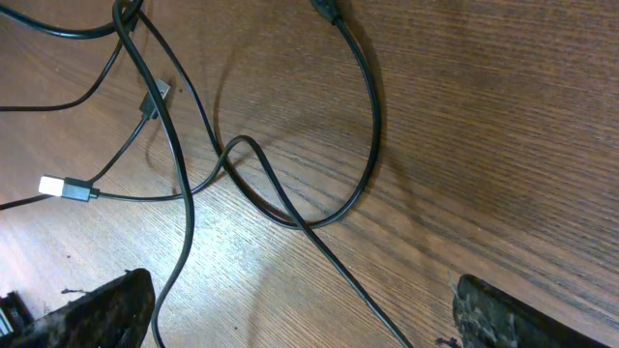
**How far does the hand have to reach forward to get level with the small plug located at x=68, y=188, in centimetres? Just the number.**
12.0

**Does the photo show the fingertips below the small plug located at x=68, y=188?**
yes

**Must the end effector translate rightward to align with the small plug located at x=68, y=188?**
no

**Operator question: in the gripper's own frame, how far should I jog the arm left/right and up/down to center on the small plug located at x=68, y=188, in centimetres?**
left by 16.7 / down by 2.9

